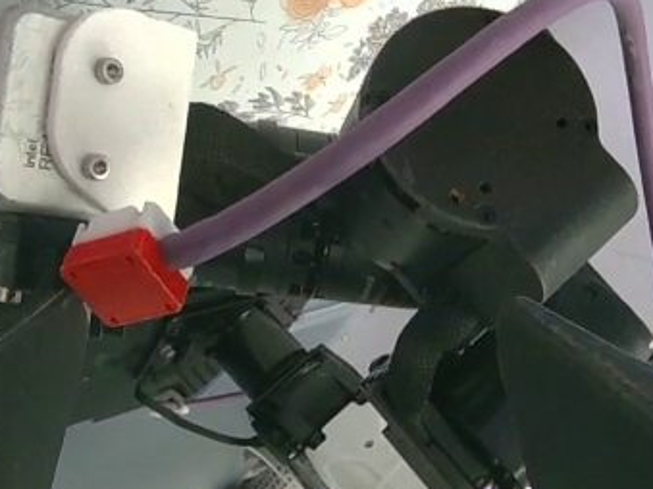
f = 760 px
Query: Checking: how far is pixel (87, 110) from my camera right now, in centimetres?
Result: 15.2 cm.
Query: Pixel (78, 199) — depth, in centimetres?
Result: 15.8 cm.
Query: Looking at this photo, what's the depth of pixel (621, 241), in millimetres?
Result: 741 mm.
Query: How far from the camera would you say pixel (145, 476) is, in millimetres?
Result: 762 mm.
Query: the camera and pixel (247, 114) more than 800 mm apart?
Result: Nope.
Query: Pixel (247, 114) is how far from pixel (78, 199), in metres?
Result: 0.306 m.
